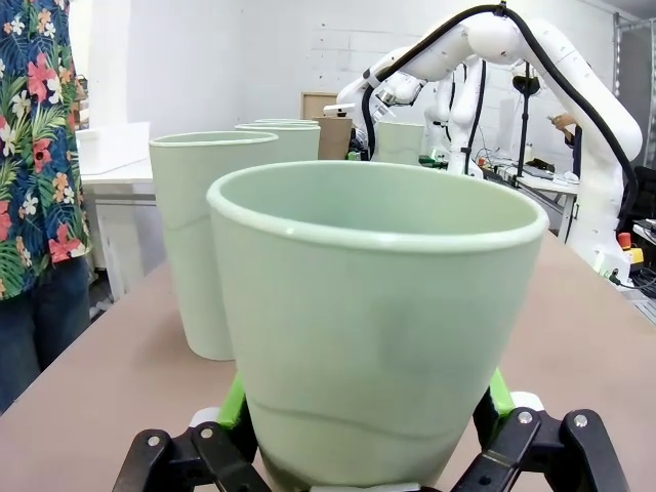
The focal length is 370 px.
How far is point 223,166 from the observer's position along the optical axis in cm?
20.7

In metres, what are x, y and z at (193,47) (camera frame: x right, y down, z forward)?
(-0.909, -1.350, 2.063)

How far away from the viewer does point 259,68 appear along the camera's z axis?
10.083ft

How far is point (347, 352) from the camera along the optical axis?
64 mm

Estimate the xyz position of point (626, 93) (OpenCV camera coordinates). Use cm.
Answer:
(299.7, -162.2, 264.8)

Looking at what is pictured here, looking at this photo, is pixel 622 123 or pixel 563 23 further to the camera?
pixel 563 23

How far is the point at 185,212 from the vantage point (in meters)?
0.216

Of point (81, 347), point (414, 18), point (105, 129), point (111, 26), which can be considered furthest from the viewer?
point (414, 18)

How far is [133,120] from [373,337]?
6.559 feet

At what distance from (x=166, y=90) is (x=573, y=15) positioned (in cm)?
373.7

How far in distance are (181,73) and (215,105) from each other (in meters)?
0.549

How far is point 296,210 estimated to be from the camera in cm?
12.1

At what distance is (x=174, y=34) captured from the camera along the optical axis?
5.954 ft

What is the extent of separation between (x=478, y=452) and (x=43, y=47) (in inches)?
28.52

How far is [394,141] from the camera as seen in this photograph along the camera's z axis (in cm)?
64.7

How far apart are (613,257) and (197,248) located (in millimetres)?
850

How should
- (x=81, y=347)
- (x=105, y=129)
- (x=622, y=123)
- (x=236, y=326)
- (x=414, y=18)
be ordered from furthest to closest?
(x=414, y=18), (x=105, y=129), (x=622, y=123), (x=81, y=347), (x=236, y=326)

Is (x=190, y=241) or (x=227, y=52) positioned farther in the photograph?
(x=227, y=52)

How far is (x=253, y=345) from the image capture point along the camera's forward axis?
0.243 ft

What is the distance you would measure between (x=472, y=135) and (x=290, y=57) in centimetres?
205.8

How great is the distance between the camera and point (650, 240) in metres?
0.813

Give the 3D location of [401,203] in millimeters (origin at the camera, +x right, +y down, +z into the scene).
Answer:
(24, -17, 125)

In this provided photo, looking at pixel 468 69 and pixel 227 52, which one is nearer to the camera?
pixel 468 69
